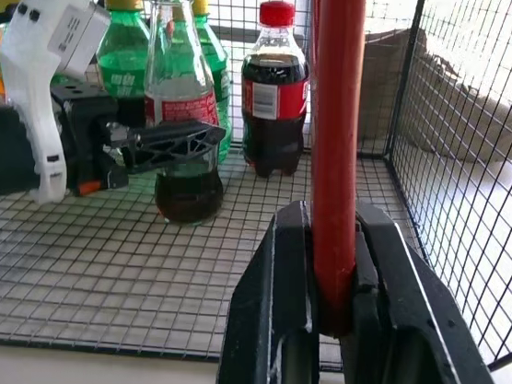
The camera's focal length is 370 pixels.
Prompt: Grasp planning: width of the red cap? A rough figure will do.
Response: 3cm

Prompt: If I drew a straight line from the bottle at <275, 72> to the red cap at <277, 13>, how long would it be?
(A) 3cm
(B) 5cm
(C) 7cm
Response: (B) 5cm

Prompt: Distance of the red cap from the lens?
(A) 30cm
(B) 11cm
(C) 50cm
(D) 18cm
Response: (A) 30cm

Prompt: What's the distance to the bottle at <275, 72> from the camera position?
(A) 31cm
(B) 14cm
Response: (A) 31cm

